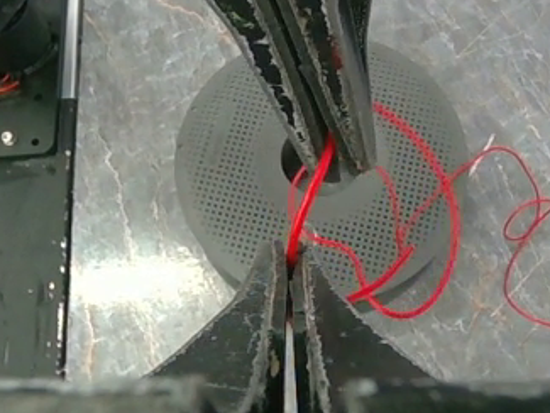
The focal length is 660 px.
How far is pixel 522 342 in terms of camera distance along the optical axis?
0.467 metres

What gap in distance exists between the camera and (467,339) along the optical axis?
46.9cm

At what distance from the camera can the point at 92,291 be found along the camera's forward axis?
49.5 cm

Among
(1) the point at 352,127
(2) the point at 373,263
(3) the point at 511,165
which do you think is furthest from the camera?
(3) the point at 511,165

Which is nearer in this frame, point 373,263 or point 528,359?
point 373,263

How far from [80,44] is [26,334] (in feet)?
0.801

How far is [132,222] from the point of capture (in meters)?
0.511

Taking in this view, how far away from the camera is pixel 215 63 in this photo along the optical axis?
1.813ft

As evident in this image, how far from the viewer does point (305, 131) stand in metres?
0.130

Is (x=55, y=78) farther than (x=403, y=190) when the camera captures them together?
Yes

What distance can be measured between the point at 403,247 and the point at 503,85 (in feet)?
0.641

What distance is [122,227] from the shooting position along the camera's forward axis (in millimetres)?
510

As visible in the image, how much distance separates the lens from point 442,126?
45.2cm

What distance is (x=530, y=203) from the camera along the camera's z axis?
49.9 centimetres

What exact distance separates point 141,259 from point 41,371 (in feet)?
0.340

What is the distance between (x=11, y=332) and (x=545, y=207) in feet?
1.337

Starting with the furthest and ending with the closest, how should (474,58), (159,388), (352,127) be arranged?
(474,58) → (352,127) → (159,388)

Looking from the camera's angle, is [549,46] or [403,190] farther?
[549,46]

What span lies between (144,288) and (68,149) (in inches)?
5.19

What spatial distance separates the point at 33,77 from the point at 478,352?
0.408 meters

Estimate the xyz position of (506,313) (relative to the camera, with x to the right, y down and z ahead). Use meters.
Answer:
(0.167, 0.077, 0.473)

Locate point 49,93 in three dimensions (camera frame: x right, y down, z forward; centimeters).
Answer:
(-18.2, -9.2, 53.8)

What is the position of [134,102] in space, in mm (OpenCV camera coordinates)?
(-115, -86, 544)
